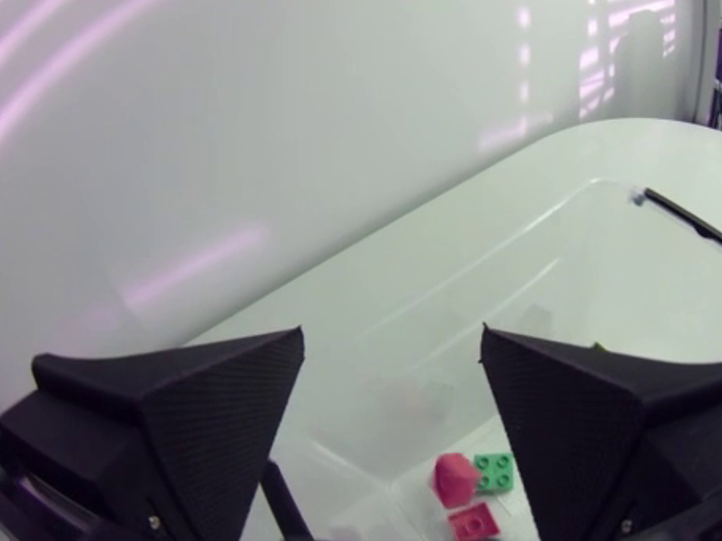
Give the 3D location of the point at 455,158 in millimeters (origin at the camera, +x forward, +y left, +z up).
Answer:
(527, -147, 177)

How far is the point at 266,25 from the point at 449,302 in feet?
1.091

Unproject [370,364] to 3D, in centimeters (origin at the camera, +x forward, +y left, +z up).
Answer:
(18.3, -0.4, -4.9)

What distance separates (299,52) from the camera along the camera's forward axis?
0.337 m

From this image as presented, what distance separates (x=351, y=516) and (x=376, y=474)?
0.047 m

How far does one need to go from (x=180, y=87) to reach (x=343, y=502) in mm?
427

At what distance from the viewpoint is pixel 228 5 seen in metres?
0.271

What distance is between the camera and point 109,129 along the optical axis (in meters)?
0.282

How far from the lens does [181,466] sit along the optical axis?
0.052 meters

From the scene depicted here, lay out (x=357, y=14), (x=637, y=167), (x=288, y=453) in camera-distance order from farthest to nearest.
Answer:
1. (x=637, y=167)
2. (x=357, y=14)
3. (x=288, y=453)

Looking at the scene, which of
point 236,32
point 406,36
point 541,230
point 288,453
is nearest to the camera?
point 288,453

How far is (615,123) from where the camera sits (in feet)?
1.846

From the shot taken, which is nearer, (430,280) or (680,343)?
(680,343)

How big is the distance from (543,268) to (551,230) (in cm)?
2.8

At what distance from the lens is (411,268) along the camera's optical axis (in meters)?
0.446

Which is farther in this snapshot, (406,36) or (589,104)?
(589,104)

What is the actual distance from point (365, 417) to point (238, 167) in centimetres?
30.7

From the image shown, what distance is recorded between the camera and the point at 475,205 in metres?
0.496

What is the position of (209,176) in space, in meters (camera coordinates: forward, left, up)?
(0.369, 0.173, 0.103)

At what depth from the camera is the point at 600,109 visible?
65.7 centimetres

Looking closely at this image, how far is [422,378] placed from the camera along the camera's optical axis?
0.689 ft

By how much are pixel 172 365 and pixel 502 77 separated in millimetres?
594
